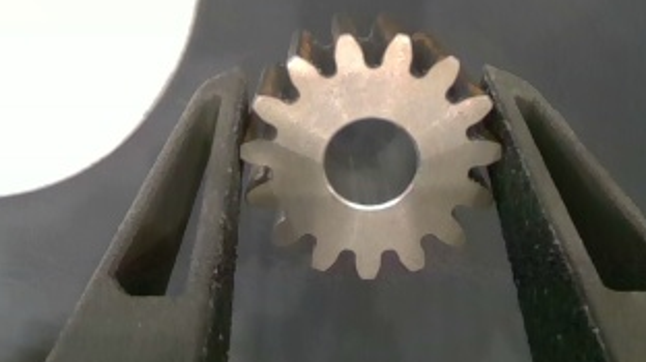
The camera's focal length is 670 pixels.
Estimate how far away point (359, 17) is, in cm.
17.7
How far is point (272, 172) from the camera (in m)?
0.108
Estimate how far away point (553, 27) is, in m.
0.176
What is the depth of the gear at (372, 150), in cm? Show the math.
Actual size ~ 3.5 cm
Opposite edges: (312, 235), (441, 55)
Size in the image = sqrt((441 - 312)**2 + (235 - 55)**2) = 221 px
Distance = focal length * actual size / size in the image = 670 * 3.5 / 221 = 10.6 cm
